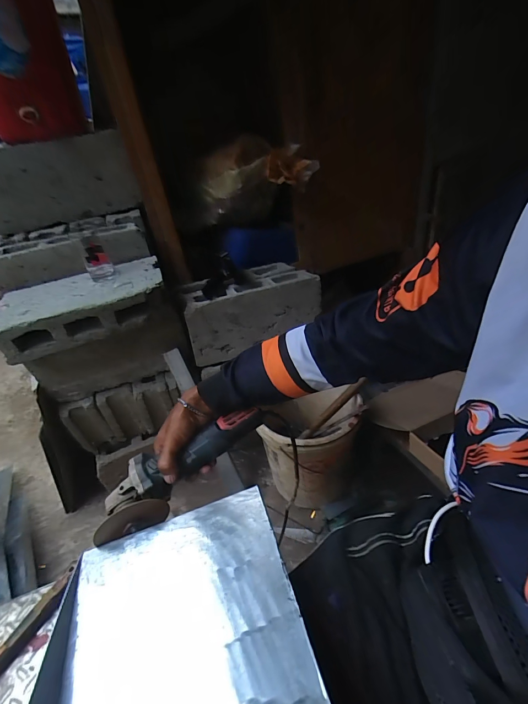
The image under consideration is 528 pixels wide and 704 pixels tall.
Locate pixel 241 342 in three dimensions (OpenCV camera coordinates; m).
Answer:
(-0.067, -0.028, 0.957)

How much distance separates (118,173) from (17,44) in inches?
11.33

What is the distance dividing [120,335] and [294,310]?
0.48 metres

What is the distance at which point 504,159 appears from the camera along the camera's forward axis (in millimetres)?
1198

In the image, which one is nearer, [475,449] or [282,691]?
[475,449]

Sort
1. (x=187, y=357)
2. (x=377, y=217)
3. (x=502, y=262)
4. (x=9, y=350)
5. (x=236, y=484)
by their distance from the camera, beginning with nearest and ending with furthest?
(x=502, y=262) < (x=9, y=350) < (x=187, y=357) < (x=236, y=484) < (x=377, y=217)

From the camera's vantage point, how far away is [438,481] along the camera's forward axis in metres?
0.83

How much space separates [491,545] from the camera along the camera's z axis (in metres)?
0.26

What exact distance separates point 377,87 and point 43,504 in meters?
1.77

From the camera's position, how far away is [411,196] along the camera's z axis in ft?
3.98

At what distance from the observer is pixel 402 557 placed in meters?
0.38

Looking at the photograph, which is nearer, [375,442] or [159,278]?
[159,278]

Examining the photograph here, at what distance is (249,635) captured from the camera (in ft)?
1.12

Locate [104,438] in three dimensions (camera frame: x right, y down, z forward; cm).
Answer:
(-49.2, 26.9, 101.3)

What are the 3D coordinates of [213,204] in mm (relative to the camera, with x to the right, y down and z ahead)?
(-155, -454, 1004)

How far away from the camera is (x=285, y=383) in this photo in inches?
18.41

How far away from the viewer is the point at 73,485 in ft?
3.49

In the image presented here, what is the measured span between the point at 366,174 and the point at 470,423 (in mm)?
1138

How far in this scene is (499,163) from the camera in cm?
120.5

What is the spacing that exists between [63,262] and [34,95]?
39.2 centimetres

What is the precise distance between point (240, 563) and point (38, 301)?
0.73 metres

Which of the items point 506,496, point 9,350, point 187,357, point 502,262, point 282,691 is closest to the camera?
point 502,262
